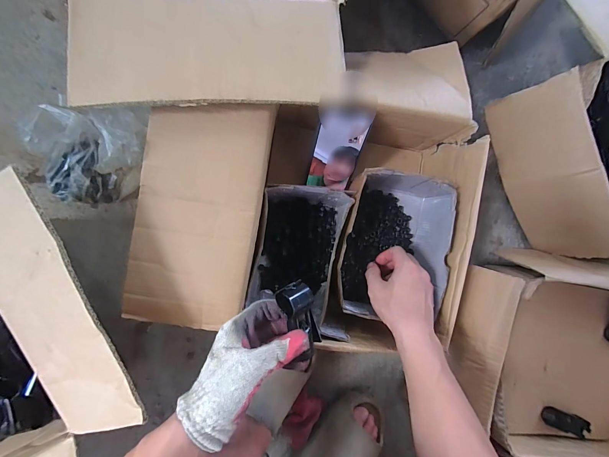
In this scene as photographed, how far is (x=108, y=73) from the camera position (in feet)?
1.023

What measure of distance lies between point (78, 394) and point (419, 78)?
0.562 m

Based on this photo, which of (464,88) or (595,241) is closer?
(464,88)

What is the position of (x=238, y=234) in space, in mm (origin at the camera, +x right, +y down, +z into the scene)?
(-78, 7, 356)

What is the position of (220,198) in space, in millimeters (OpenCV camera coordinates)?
(-98, -35, 349)

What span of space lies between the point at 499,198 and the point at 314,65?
0.447m

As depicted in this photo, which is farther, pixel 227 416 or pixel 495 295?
pixel 495 295

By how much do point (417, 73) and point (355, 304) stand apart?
0.349 m

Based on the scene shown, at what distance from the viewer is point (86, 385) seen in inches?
11.89

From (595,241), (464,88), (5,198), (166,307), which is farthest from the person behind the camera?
(595,241)

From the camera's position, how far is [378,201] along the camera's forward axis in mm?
491

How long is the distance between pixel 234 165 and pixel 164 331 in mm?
315

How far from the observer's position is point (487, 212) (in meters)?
0.572

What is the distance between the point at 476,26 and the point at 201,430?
0.672 meters

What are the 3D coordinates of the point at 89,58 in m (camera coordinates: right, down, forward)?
(-0.225, -0.178, 0.312)

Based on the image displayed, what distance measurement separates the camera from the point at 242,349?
0.306 meters

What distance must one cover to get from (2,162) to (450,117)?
639 mm

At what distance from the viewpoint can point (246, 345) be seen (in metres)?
0.317

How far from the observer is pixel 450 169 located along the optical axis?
47.1 centimetres

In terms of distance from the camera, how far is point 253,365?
11.25 inches

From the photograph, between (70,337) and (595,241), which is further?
(595,241)

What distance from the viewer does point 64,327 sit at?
28.8 cm

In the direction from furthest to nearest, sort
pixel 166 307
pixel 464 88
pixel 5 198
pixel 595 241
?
pixel 595 241 > pixel 464 88 > pixel 166 307 > pixel 5 198
